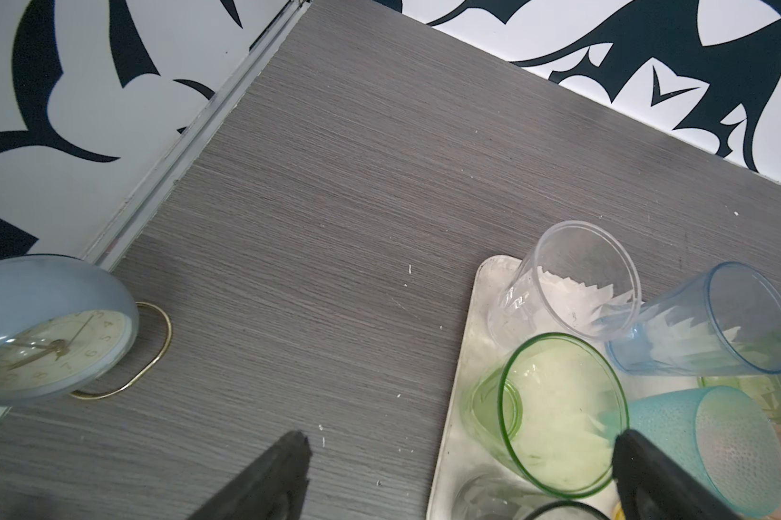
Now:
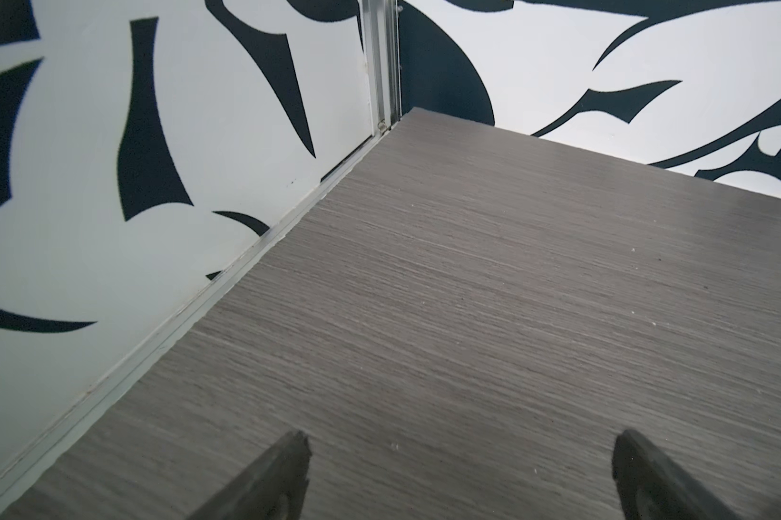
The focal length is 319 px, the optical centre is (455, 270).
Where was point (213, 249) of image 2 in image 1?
[179, 108]
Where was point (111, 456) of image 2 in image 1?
[174, 223]
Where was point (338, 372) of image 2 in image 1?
[287, 192]
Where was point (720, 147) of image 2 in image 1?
[566, 54]
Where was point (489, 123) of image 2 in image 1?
[394, 7]
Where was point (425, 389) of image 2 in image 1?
[337, 202]
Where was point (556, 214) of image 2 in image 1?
[433, 101]
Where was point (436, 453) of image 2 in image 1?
[342, 229]
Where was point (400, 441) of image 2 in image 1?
[324, 224]
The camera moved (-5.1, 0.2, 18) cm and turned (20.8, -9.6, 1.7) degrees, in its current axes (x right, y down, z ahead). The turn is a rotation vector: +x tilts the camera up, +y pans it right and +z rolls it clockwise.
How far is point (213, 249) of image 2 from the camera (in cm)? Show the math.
Match in image 1: (179, 108)
Lens distortion: small, but non-square pixels can throw off triangulation
Depth by eye ~ 25.6 cm
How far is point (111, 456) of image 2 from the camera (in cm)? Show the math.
Match in image 1: (174, 223)
Lens distortion: small, but non-square pixels can throw off triangulation
Depth by eye ~ 14.3 cm
